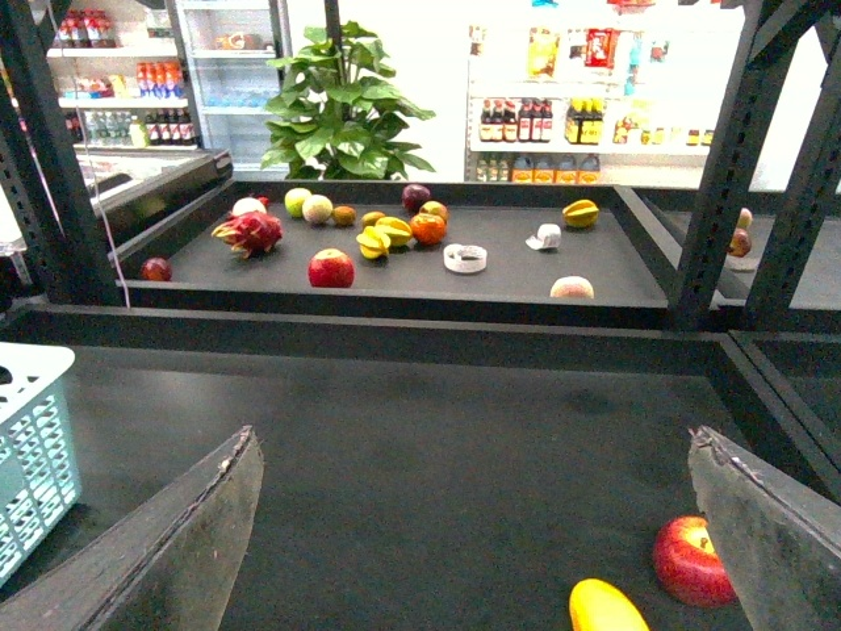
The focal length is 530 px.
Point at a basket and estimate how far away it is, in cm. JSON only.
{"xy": [40, 473], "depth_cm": 52.9}
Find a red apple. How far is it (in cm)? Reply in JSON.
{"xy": [331, 266], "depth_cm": 106.1}
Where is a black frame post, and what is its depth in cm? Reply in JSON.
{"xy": [754, 86], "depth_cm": 65.2}
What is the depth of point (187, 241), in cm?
133.1
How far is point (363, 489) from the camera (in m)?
0.641
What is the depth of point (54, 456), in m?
0.544
